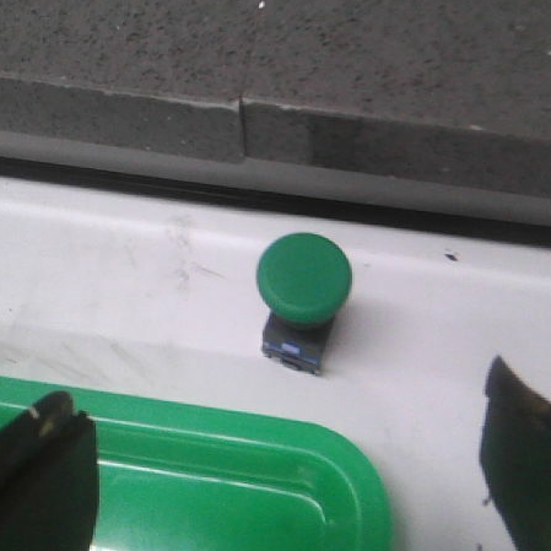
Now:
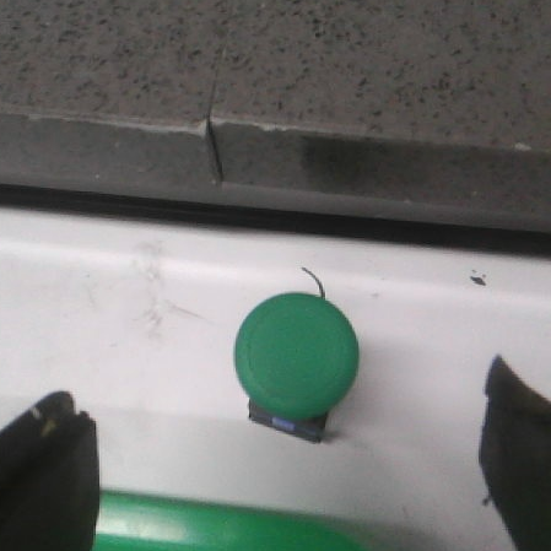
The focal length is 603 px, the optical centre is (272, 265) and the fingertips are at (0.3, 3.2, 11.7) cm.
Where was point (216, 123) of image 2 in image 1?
[246, 102]
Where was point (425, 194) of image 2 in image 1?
[405, 170]
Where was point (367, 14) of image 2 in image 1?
[362, 31]
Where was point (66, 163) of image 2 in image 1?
[125, 135]
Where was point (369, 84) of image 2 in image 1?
[362, 79]
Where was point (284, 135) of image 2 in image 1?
[297, 114]
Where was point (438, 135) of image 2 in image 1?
[414, 117]
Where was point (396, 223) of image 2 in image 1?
[387, 211]
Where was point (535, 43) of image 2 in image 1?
[488, 57]
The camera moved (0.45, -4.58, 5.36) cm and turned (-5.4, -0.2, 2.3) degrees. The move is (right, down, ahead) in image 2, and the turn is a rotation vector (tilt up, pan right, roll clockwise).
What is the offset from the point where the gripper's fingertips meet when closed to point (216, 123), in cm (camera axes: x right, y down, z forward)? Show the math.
Same point in image 1: (246, 102)
Lens distortion: small
With the camera's turn undone = (246, 102) rotated by (5.4, 0.2, -2.3) degrees = (239, 40)
Shift in y = 40 - 123 = -83 px
Pixels from centre = 40 - 265 = -225 px
Depth = (focal length × move down - pixels from centre × move ahead) / shift = (603 × (-4.58) - (-225) × 5.36) / (-83) = (-2761.74 - (-1206)) / (-83) = -1555.74 / (-83) = 18.7 cm
Right of the camera = (x - centre x) × depth / focal length = (216 - 272) × 18.7 / 603 = -1.7 cm
Down from the camera = (y - centre y) × depth / focal length = (123 - 265) × 18.7 / 603 = -4.4 cm
From the fingertips = (right, down, depth) - fingertips = (-1.7, -4.4, 18.7) - (0.3, 3.2, 11.7) = (-2.0, -7.6, 7.0) cm
Is that point where the fingertips would close? no
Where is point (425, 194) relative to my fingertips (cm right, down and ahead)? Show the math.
Same point in image 1: (405, 170)
Lens distortion: small
With the camera's turn undone = (405, 170) rotated by (5.4, 0.2, -2.3) degrees = (405, 105)
Shift in y = 105 - 194 = -89 px
Pixels from centre = 105 - 265 = -160 px
Depth = (focal length × move down - pixels from centre × move ahead) / shift = (603 × (-4.58) - (-160) × 5.36) / (-89) = (-2761.74 - (-857.6)) / (-89) = -1904.14 / (-89) = 21.4 cm
Right of the camera = (x - centre x) × depth / focal length = (425 - 272) × 21.4 / 603 = 5.4 cm
Down from the camera = (y - centre y) × depth / focal length = (194 - 265) × 21.4 / 603 = -2.5 cm
From the fingertips = (right, down, depth) - fingertips = (5.4, -2.5, 21.4) - (0.3, 3.2, 11.7) = (5.1, -5.7, 9.7) cm
Is that point where the fingertips would close? no
